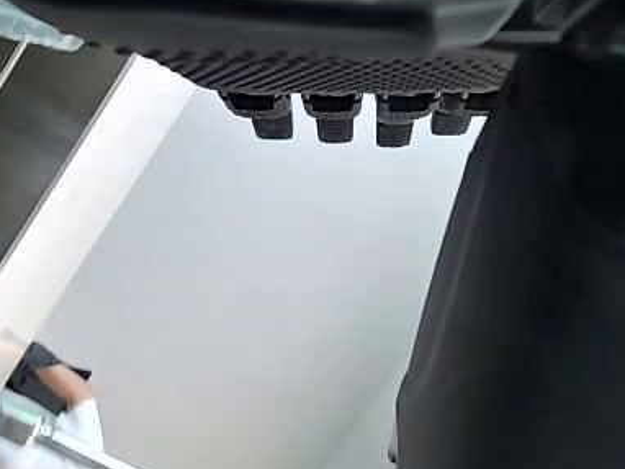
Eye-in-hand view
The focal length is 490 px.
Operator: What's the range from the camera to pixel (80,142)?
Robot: Approximately 566 mm.
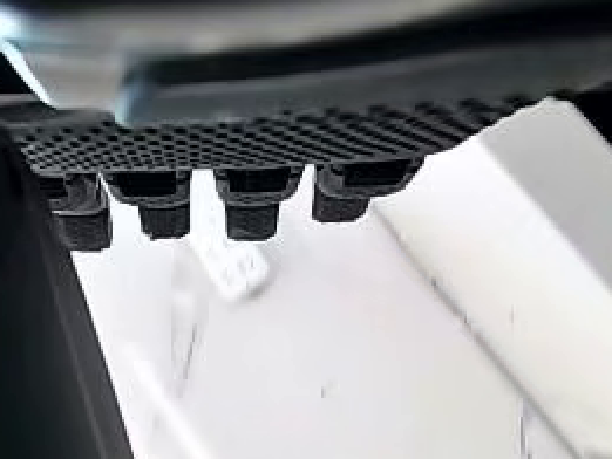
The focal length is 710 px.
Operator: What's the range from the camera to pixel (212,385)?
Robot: Approximately 918 mm.
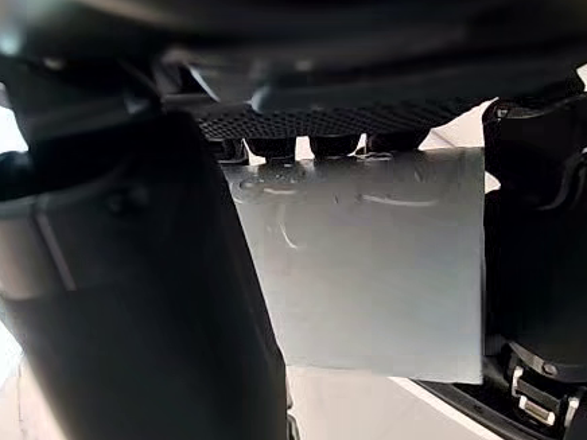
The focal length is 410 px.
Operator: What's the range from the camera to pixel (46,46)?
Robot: Approximately 49 mm.
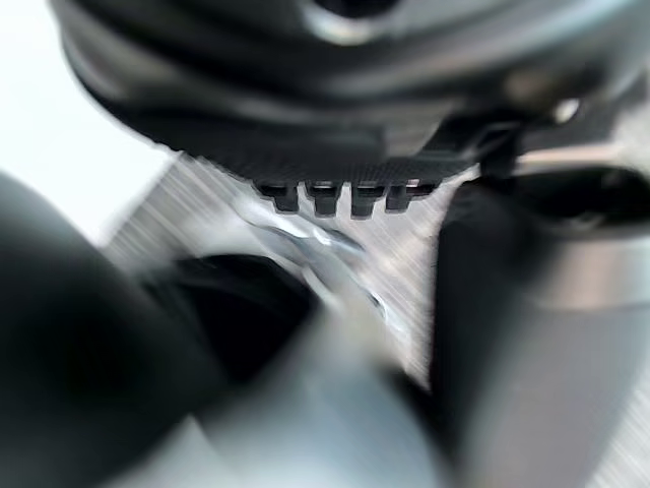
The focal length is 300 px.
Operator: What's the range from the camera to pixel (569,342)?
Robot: Approximately 44 mm.
